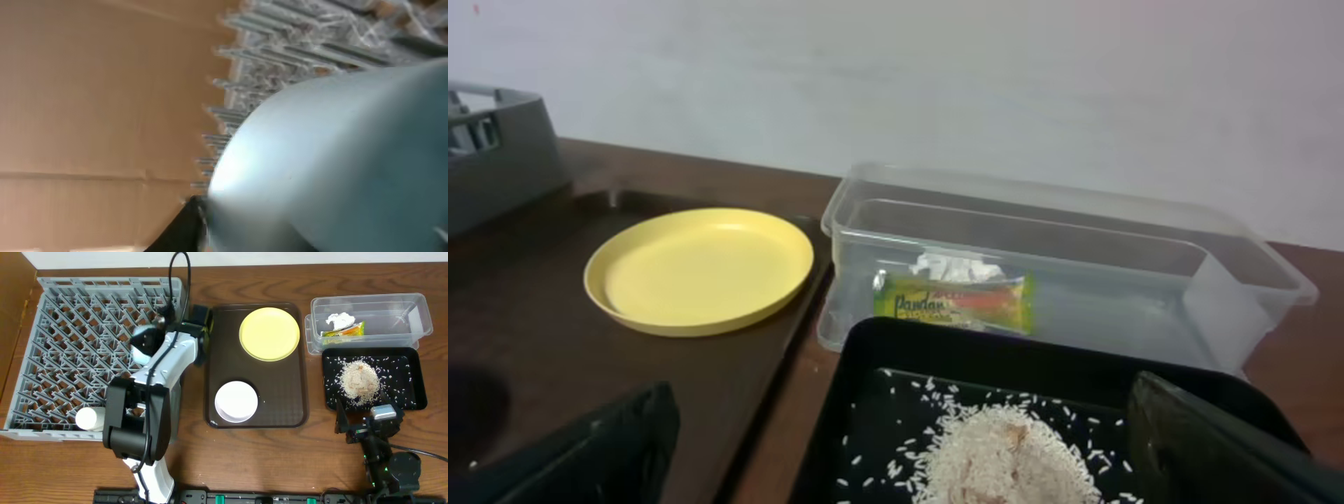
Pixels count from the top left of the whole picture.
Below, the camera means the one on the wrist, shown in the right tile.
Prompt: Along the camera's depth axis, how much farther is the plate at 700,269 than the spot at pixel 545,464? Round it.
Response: approximately 34cm

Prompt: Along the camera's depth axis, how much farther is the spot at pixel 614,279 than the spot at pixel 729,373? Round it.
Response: approximately 7cm

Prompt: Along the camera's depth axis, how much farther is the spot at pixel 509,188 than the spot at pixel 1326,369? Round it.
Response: approximately 11cm

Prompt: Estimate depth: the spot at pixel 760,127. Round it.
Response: approximately 61cm

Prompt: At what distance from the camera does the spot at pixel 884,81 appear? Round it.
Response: approximately 55cm

